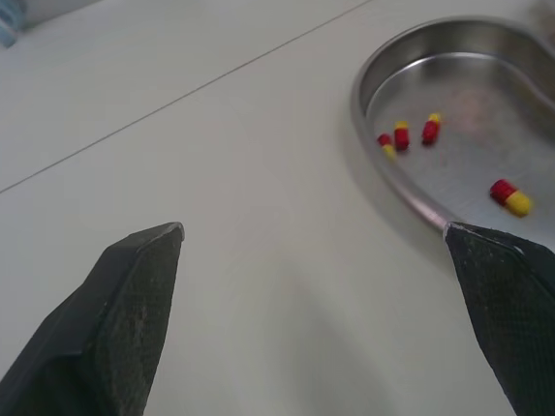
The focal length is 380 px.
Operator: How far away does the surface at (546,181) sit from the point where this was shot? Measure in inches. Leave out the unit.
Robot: 7.3
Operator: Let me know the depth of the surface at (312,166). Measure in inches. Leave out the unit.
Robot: 8.7
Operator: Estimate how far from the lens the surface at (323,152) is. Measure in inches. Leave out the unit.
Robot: 8.9
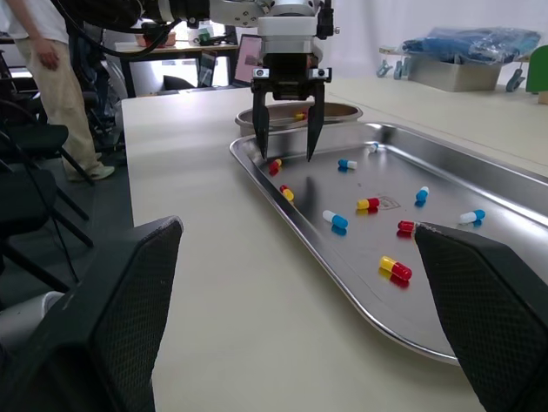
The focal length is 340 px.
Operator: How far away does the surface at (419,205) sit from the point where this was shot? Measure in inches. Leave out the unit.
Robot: 11.0
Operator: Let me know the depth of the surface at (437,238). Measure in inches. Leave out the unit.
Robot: 3.5
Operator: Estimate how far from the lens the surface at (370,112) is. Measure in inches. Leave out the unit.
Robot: 22.1
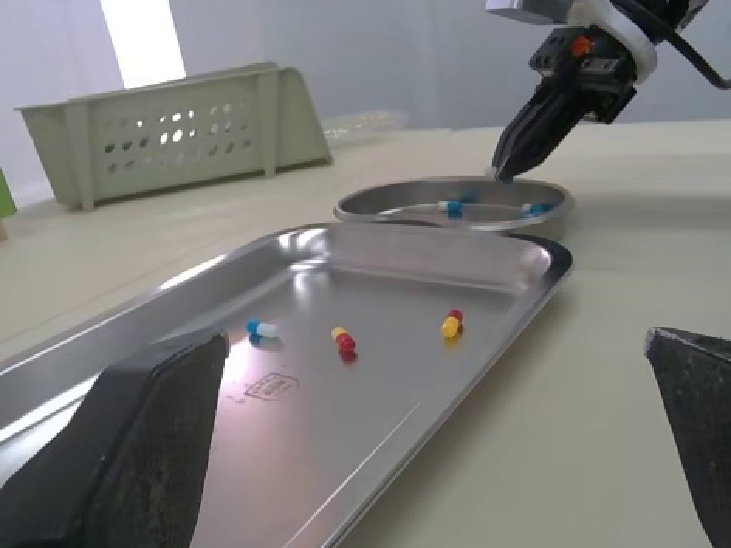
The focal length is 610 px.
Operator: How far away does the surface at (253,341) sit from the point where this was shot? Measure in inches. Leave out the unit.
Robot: 12.5
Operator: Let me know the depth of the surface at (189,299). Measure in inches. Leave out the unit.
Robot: 13.9
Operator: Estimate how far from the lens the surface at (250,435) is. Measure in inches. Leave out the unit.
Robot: 9.4
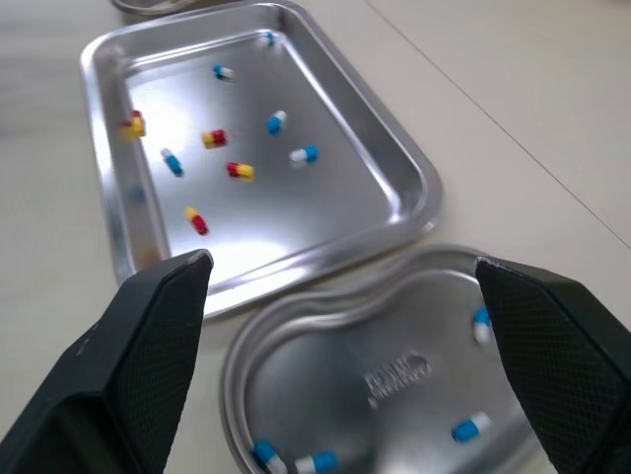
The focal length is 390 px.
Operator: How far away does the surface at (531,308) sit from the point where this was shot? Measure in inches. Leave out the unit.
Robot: 3.1
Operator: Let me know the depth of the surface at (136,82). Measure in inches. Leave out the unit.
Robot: 13.6
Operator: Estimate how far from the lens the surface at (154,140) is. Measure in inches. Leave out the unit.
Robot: 12.1
